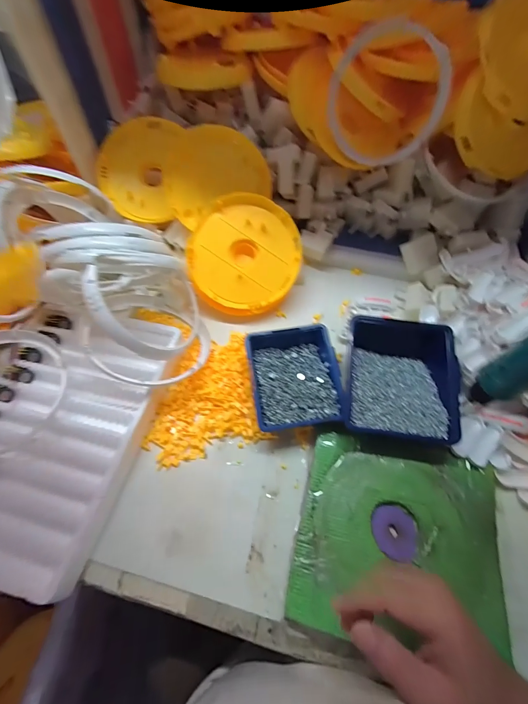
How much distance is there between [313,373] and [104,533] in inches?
12.95

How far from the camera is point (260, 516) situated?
1.249 feet

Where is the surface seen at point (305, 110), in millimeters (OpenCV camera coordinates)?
(72, -420, 538)

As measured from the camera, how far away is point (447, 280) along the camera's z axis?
52.7 centimetres

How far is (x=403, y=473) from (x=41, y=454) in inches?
17.94

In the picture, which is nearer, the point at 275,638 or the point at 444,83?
the point at 275,638

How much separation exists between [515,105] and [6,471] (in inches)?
34.64

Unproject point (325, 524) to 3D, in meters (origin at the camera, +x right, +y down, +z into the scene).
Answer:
(0.072, 0.204, 0.365)

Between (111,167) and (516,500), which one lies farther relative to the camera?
(111,167)

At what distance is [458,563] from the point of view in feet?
1.139

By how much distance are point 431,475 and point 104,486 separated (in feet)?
1.309

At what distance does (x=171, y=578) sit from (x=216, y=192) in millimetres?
578

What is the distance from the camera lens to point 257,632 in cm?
32.7

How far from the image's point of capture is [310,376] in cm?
44.3

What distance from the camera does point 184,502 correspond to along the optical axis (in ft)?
1.292

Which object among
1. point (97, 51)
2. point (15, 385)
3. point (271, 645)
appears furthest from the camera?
point (97, 51)

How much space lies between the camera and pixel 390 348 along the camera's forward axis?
54.8 centimetres

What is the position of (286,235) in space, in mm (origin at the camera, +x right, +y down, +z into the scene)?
(38, -196, 520)

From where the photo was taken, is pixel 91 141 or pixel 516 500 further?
pixel 91 141

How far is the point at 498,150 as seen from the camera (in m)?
0.498

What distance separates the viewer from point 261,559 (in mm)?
359

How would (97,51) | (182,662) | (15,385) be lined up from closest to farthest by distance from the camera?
1. (182,662)
2. (15,385)
3. (97,51)

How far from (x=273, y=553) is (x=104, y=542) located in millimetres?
199
